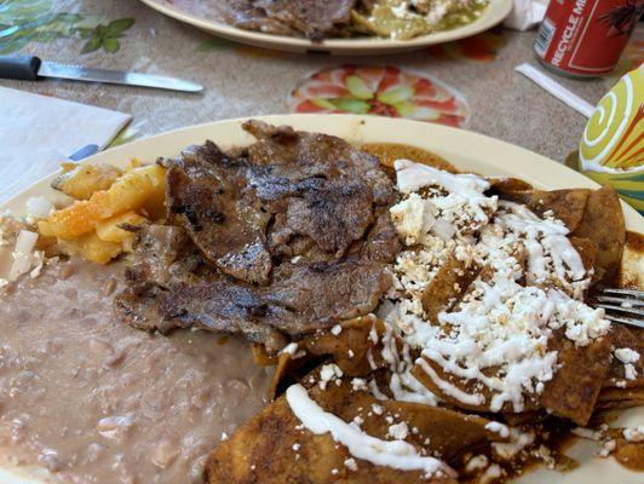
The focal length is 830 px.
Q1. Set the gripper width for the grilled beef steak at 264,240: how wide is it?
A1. 12.9 cm

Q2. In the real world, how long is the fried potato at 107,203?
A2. 6.1 cm

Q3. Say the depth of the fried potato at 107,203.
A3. 36.7 cm

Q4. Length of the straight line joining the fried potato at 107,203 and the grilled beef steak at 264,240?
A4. 7.3 cm

